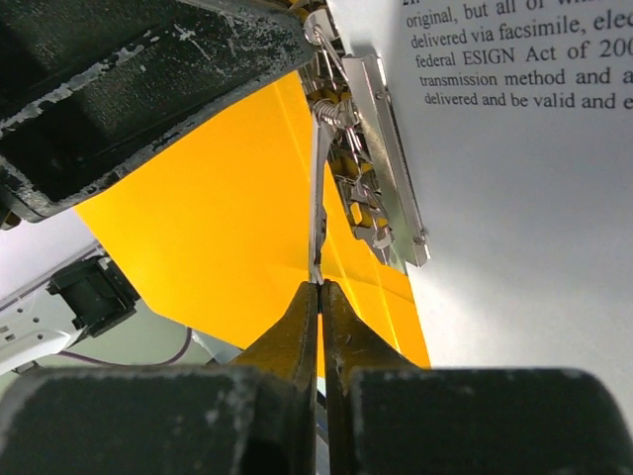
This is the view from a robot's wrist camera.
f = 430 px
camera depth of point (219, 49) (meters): 0.100
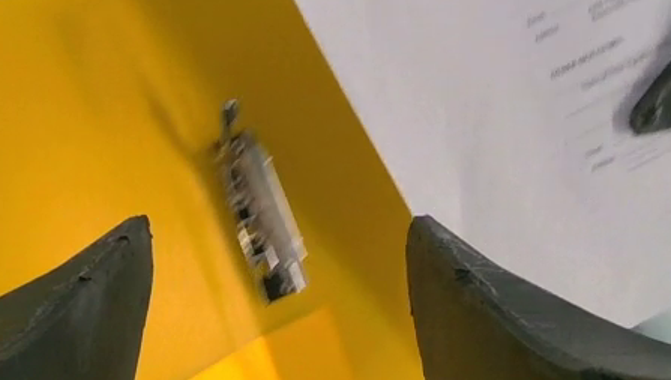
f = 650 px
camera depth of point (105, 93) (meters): 0.329
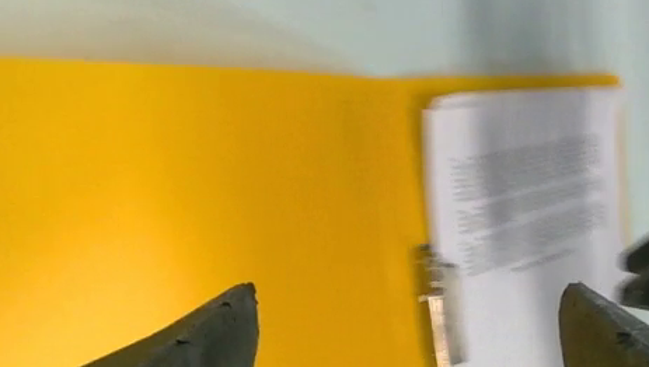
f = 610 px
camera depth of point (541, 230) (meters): 0.433
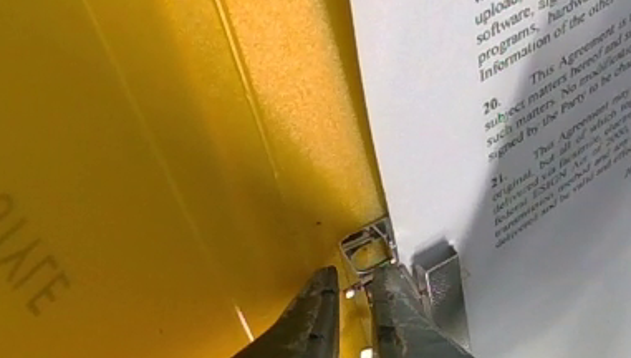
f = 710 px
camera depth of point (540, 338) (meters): 0.206
